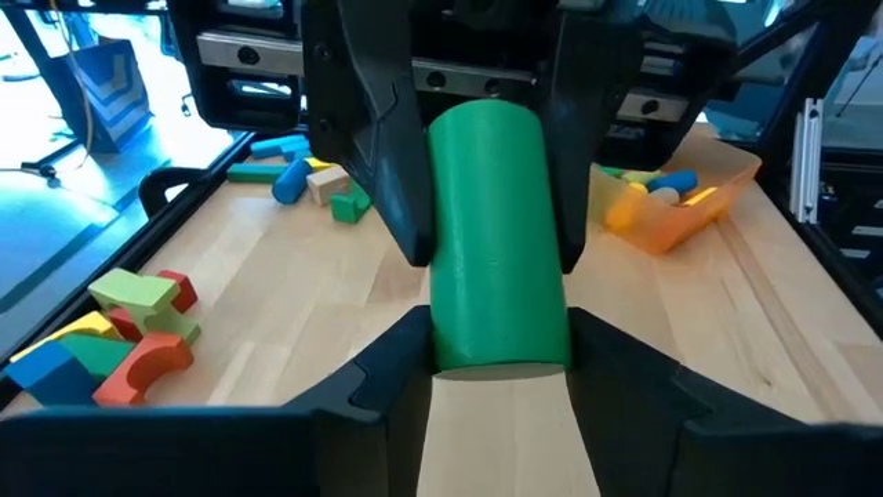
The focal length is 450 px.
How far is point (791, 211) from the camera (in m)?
0.54
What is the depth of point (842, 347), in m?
0.39
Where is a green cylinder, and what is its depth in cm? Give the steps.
Pixel: (494, 269)
Edges: (437, 242), (555, 229)
Size in the image = sqrt((555 - 437)**2 + (242 - 229)**2) = 119 px
Actual size ~ 2.6 cm
Distance from the camera = focal length * actual size / size in the image = 450 * 2.6 / 119 = 9.8 cm
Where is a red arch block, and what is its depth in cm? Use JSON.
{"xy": [160, 356], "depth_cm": 34.7}
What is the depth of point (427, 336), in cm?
8.9
